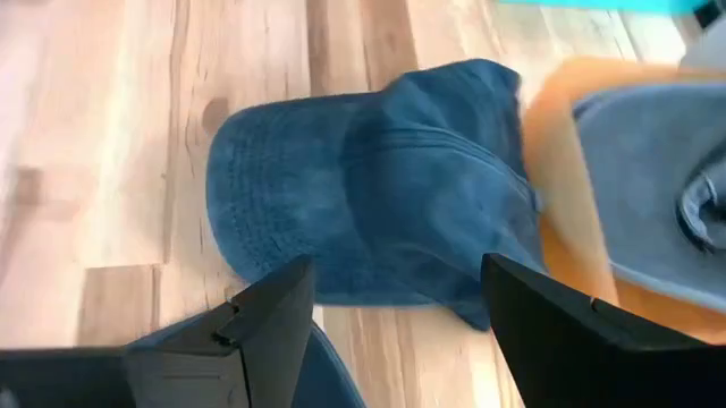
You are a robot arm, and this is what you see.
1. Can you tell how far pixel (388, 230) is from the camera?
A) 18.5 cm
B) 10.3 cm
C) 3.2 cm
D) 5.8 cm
A) 18.5 cm
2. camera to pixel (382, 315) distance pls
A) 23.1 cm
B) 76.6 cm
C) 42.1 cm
A) 23.1 cm
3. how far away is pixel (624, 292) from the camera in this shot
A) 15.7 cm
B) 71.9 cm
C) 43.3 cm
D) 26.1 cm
D) 26.1 cm
